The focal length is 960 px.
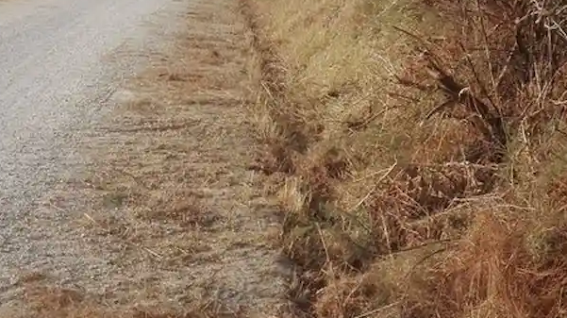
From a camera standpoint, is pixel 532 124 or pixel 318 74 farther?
pixel 318 74

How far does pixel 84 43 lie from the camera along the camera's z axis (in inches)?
525

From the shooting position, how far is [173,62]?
1213 centimetres

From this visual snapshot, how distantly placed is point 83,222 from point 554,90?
10.0 feet

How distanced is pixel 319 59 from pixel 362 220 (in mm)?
5146

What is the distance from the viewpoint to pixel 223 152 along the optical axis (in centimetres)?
790

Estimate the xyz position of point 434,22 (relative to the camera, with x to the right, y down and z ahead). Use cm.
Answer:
(118, -107, 745)

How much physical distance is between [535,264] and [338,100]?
445 cm

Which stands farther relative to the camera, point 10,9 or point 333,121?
point 10,9

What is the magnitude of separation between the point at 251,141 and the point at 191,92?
2.08 meters

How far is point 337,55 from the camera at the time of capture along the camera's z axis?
10.5 m

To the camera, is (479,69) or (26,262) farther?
(479,69)

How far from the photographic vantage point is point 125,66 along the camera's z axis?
38.0ft

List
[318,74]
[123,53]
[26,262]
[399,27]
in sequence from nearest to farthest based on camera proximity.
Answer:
[26,262]
[399,27]
[318,74]
[123,53]

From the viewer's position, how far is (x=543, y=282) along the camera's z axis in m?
4.77

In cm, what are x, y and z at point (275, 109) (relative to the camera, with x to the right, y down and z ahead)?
(-7, -48, 933)

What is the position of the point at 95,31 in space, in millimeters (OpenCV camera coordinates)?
(-2860, -1945, 14699)

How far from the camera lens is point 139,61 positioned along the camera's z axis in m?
12.0

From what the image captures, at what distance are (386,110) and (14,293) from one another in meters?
3.38

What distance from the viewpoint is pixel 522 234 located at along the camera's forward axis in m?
5.00

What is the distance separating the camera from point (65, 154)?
24.7 feet

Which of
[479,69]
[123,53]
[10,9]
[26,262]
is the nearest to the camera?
[26,262]

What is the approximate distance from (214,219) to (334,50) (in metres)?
4.90
